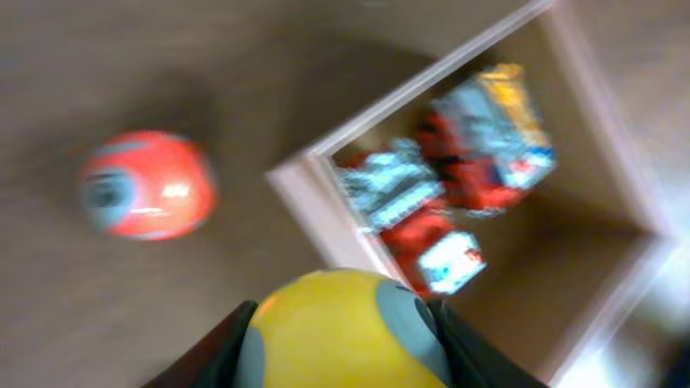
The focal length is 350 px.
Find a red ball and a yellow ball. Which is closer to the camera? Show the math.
Red ball: pixel (147, 176), depth ≈ 17.0 cm
Yellow ball: pixel (341, 332), depth ≈ 7.0 cm
Compare the depths: 7.0 < 17.0
Closer to the camera: yellow ball
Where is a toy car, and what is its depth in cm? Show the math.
Pixel: (391, 186)
Opposite edges: (371, 153), (455, 290)
Span in the image = √((455 − 371)² + (290 − 153)²) = 161 px
Physical span ≈ 9.2 cm
Depth = focal length × physical span / span in the image = 350 × 9.2 / 161 = 20.0 cm
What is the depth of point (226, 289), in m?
0.234
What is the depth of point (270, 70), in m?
0.251
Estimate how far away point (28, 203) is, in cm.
19.6
